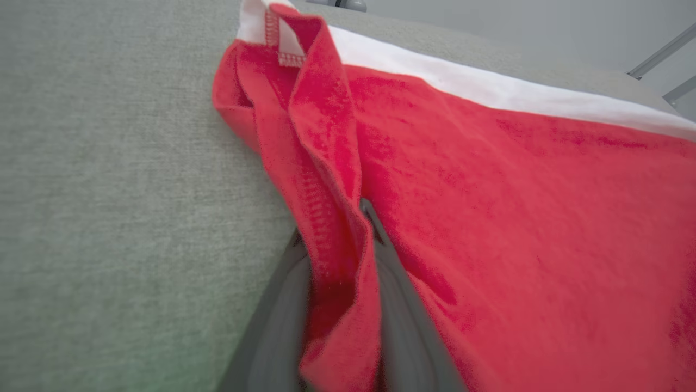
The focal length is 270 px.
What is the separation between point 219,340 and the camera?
2.95 inches

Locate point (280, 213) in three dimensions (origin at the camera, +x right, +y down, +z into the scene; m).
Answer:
(-0.024, 0.009, 0.098)

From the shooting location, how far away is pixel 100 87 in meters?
0.105

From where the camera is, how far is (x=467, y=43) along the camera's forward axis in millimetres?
234

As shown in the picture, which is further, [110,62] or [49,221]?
[110,62]

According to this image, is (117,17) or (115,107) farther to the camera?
(117,17)

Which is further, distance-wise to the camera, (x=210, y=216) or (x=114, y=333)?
(x=210, y=216)

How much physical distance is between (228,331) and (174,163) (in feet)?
0.204

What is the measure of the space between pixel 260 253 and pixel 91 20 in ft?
0.494

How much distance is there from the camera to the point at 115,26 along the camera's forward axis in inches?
5.00

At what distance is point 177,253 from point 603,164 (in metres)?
0.222

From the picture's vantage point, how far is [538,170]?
0.139 m

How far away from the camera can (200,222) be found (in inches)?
3.51

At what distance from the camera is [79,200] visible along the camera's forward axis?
0.082m

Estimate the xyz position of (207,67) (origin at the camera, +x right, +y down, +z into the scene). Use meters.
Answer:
(-0.067, -0.059, 0.127)

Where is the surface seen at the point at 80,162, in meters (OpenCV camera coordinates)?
(-0.092, -0.009, 0.088)

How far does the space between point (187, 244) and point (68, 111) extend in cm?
7.4

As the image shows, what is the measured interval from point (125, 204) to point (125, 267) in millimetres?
21

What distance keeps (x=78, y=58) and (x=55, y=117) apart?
36 mm

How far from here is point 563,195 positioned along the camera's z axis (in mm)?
133

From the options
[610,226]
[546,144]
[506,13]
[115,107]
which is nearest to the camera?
[115,107]

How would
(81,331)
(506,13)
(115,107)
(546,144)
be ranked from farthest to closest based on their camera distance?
(506,13) → (546,144) → (115,107) → (81,331)

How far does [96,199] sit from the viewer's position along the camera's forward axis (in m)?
0.084
